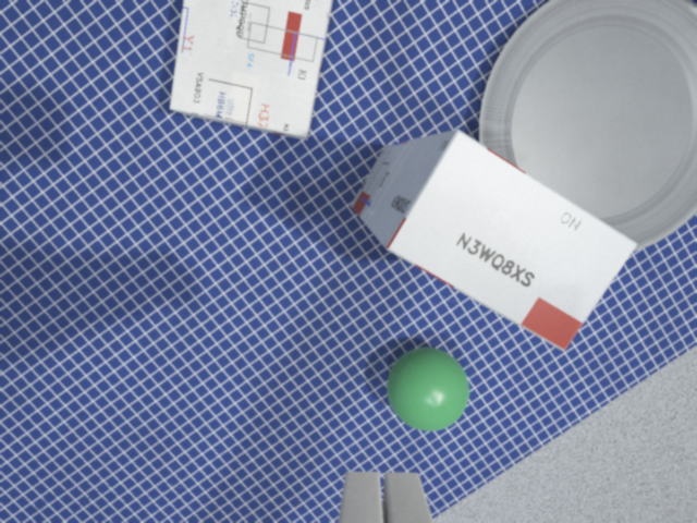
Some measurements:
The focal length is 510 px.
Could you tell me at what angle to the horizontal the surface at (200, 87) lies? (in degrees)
0

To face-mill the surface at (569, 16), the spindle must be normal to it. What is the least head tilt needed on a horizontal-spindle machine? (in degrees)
65

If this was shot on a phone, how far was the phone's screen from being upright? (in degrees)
78

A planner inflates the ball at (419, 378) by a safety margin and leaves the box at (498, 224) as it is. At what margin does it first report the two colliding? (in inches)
2

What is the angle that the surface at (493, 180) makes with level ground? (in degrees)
0

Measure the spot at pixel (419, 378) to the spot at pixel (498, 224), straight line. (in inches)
7

